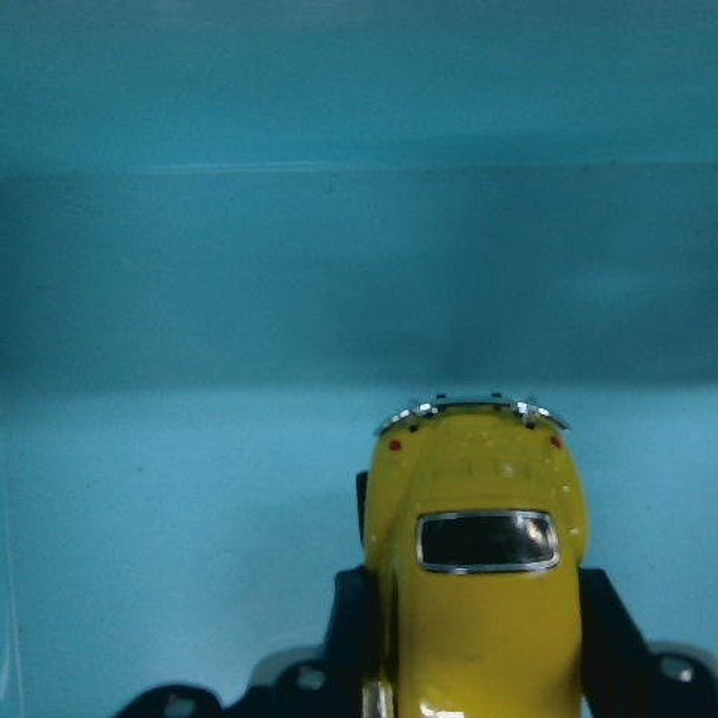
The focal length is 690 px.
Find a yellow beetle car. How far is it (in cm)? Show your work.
Location: (471, 512)
Opposite edges: (365, 556), (581, 556)
Size in pixels = 581 - 365 = 216 px
True size: about 4.4 cm
Distance from the camera = focal length * true size / size in pixels = 690 * 4.4 / 216 = 14.1 cm
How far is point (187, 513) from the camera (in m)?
0.193
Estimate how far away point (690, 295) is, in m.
0.184
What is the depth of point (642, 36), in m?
0.123
